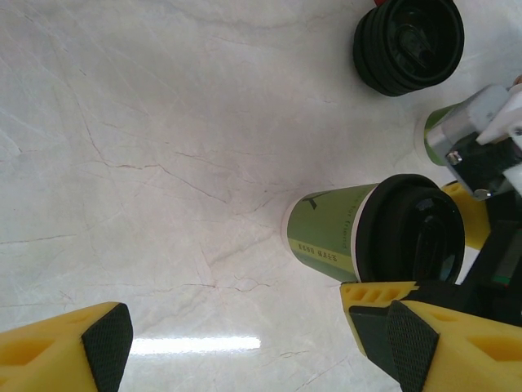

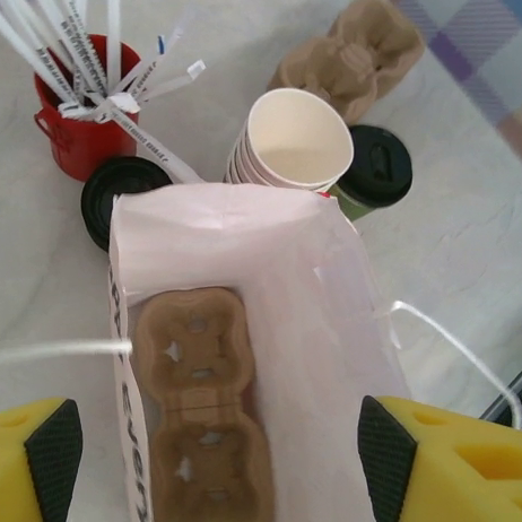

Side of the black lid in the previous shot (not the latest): right.
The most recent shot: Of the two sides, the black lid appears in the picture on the left.
